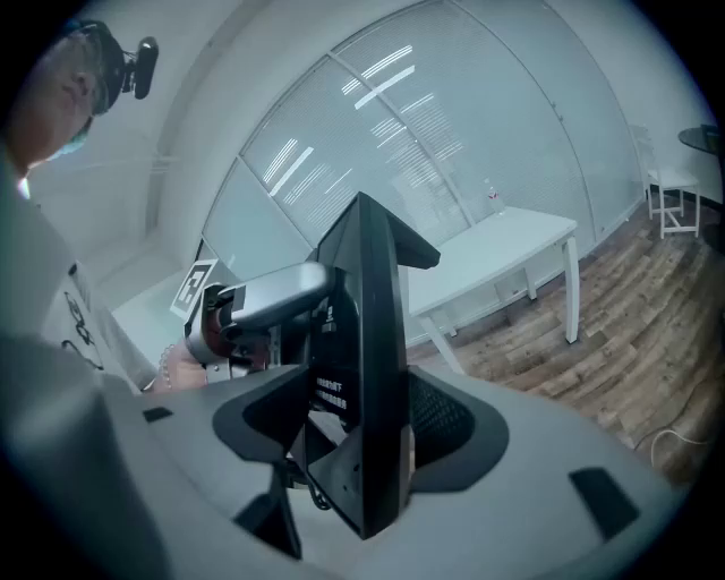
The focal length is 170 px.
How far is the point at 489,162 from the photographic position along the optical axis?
32.18 inches

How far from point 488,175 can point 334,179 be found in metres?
1.06

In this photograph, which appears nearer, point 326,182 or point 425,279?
point 425,279

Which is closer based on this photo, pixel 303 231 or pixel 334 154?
pixel 334 154

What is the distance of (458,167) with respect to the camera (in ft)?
2.93

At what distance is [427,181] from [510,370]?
52.02 inches

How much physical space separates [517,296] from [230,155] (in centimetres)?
275.9

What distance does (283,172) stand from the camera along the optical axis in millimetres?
1119

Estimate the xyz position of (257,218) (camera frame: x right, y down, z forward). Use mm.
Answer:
(-946, -617, 1339)

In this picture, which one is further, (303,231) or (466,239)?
(303,231)

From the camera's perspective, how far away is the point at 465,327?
133.7 cm

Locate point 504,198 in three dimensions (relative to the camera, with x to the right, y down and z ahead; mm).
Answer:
(965, -599, 893)

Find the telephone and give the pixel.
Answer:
(368, 385)

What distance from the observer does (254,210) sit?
51.58 inches

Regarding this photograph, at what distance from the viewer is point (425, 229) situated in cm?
112.8

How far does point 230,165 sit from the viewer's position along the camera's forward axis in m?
1.12

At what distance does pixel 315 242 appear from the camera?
1343mm

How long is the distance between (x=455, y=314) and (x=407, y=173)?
45.89 inches
